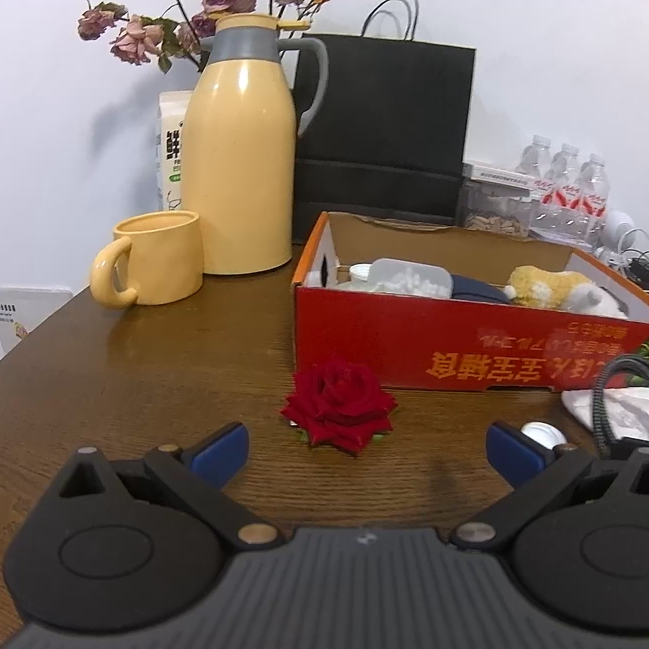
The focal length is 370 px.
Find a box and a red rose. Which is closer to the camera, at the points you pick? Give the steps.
Box: pixel (425, 343), depth ~ 23.0 cm
Red rose: pixel (339, 402), depth ~ 19.2 cm
Compare the depths: 19.2 < 23.0
Closer: red rose
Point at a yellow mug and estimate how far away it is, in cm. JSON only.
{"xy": [156, 255], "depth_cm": 30.3}
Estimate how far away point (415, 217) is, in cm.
52.2
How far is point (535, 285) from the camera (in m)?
0.346
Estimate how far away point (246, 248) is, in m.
0.391
